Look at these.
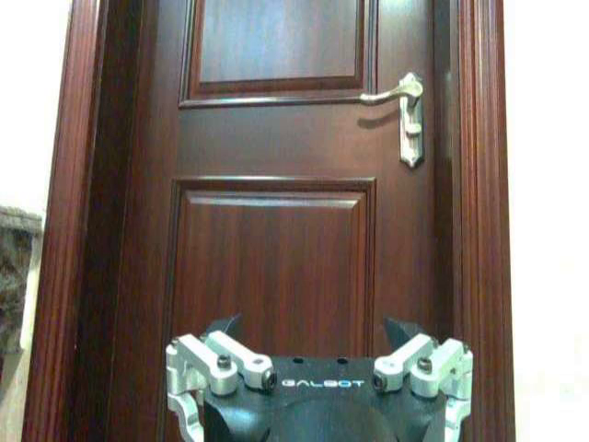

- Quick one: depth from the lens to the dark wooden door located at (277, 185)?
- 63.3 cm
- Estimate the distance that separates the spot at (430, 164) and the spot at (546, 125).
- 17.7 cm
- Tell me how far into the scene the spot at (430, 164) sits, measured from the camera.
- 58.0 cm
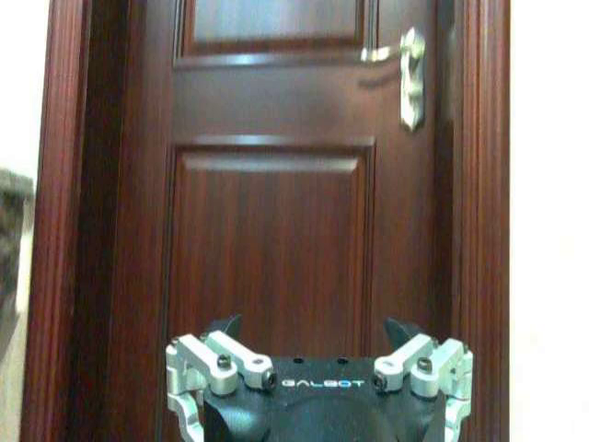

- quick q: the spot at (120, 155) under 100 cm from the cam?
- yes
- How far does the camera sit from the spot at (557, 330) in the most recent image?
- 44.7 cm
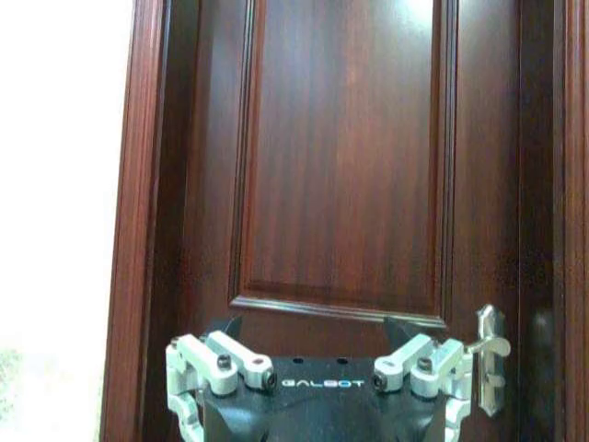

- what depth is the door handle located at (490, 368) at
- 53.4 cm
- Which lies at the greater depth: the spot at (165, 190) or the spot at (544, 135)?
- the spot at (165, 190)
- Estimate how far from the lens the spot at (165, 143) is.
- 59.7 cm
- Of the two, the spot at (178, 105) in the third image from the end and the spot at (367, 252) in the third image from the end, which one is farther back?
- the spot at (178, 105) in the third image from the end
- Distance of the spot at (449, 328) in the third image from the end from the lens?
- 48.2 cm
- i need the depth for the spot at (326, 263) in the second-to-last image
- 59.5 cm
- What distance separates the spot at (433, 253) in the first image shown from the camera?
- 56.0 cm
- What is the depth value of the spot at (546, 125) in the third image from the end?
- 47.4 cm
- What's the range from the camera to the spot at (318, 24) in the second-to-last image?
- 62.6 cm
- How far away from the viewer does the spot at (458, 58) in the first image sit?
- 50.1 cm
